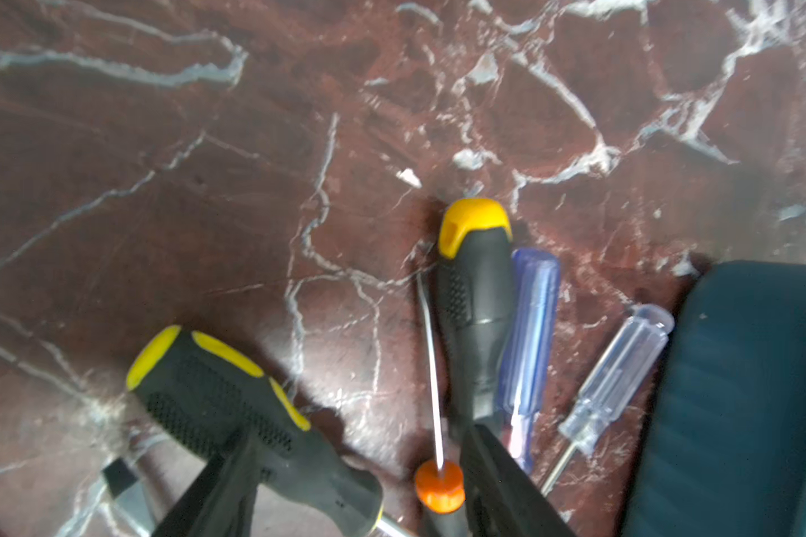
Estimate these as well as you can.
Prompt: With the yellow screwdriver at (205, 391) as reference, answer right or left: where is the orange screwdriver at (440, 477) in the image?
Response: right

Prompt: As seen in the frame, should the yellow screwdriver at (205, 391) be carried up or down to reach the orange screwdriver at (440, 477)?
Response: down

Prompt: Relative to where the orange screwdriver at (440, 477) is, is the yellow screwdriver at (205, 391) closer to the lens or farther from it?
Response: closer

